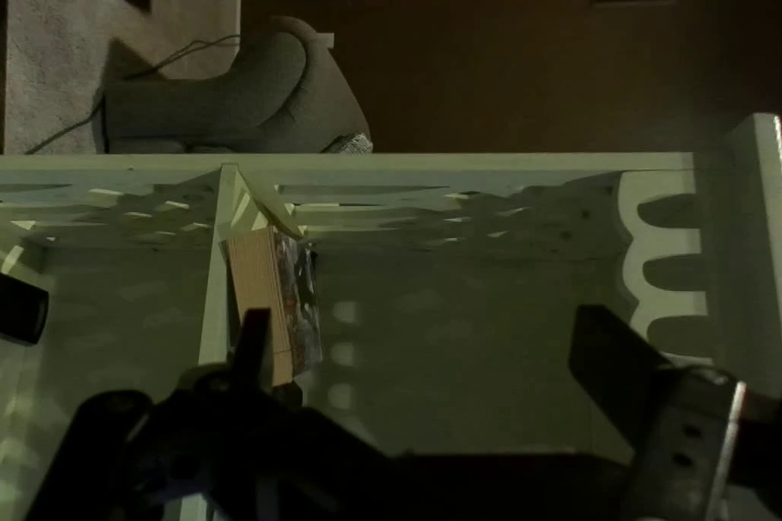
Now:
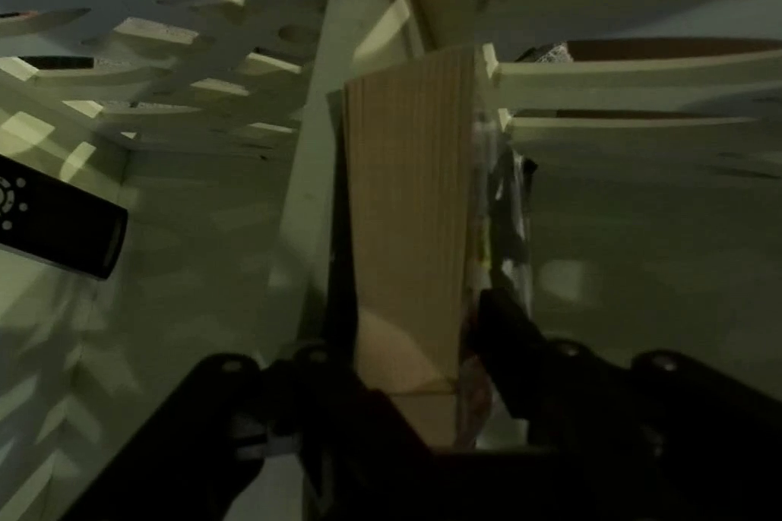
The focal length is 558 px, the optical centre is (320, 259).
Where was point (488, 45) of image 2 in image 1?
[288, 203]
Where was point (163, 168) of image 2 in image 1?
[76, 260]
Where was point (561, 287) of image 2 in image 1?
[344, 316]
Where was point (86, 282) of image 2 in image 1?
[18, 349]
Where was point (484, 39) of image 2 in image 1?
[285, 202]
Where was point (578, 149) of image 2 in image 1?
[341, 240]
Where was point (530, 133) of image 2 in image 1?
[316, 234]
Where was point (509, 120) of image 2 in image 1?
[305, 228]
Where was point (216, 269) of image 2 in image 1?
[125, 327]
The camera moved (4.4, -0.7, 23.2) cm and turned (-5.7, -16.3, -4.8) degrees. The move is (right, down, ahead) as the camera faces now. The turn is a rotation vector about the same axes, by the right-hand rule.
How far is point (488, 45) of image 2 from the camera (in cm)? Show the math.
In image 1: (288, 203)
Lens distortion: small
Without the rotation = (288, 203) rotated by (5.7, 16.3, 4.8) degrees = (457, 148)
Parallax in y = 148 - 45 = 103 px
Pixels from centre = 148 - 259 = -111 px
Depth = (focal length * move down - pixels from centre * move ahead) / parallax = (558 * (-0.7) - (-111) * 23.2) / 103 = (-390.6 - (-2575.2)) / 103 = 2184.6 / 103 = 21.2 cm
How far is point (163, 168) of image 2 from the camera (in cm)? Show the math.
In image 1: (76, 260)
Lens distortion: small
Without the rotation = (76, 260) rotated by (5.7, 16.3, 4.8) degrees = (250, 193)
Parallax in x = 250 - 163 = 87 px
Pixels from centre = 250 - 320 = -70 px
Depth = (focal length * move right - pixels from centre * move ahead) / parallax = (558 * 4.4 - (-70) * 23.2) / 87 = (2455.2 - (-1624)) / 87 = 4079.2 / 87 = 46.9 cm
